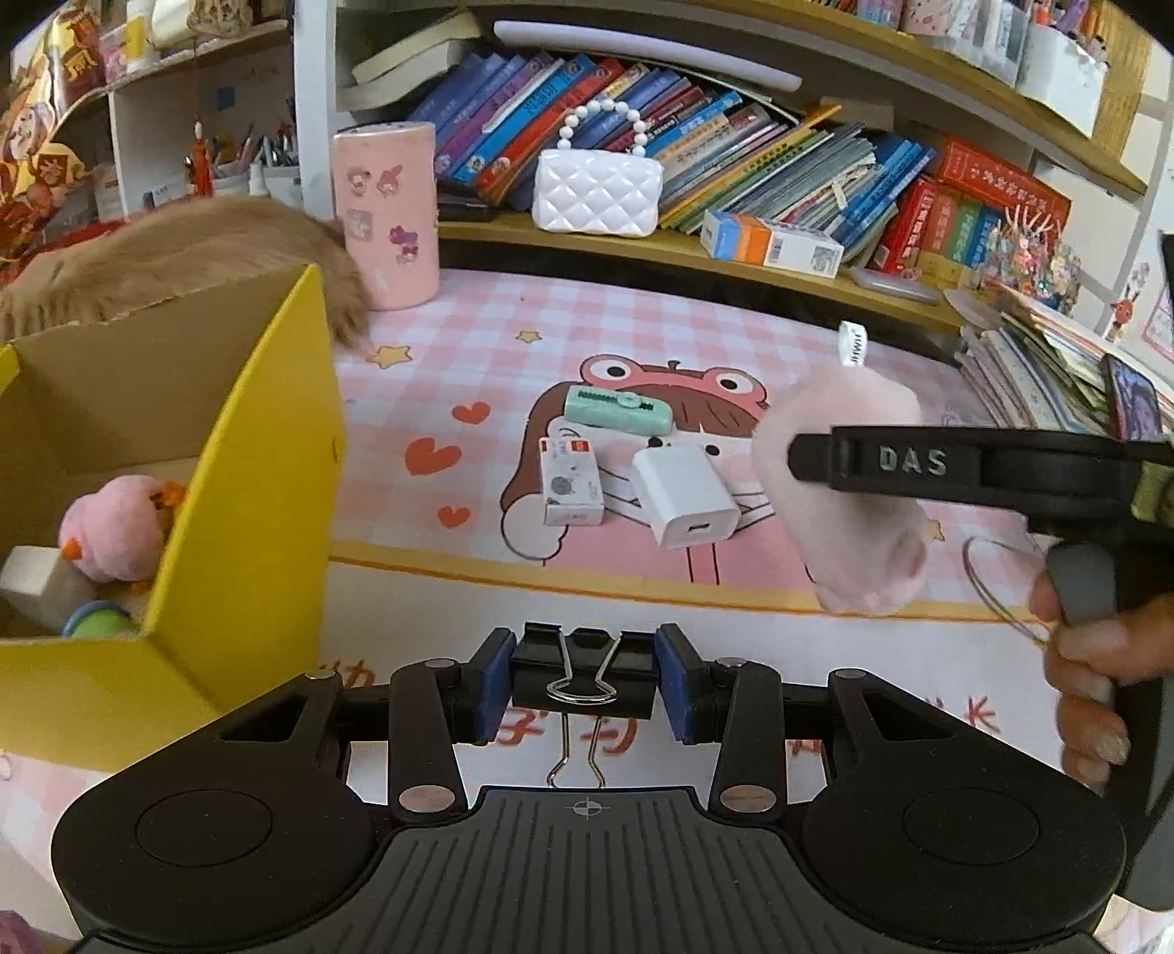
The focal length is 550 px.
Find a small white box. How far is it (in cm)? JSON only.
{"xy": [571, 481], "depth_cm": 28.7}
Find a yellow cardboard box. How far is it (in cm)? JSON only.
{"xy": [243, 470], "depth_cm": 15.2}
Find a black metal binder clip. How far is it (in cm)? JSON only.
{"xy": [584, 672], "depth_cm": 12.8}
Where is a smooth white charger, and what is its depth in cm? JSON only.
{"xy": [687, 496], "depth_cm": 27.5}
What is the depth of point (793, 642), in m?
0.247
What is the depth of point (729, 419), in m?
0.371
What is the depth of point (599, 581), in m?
0.263
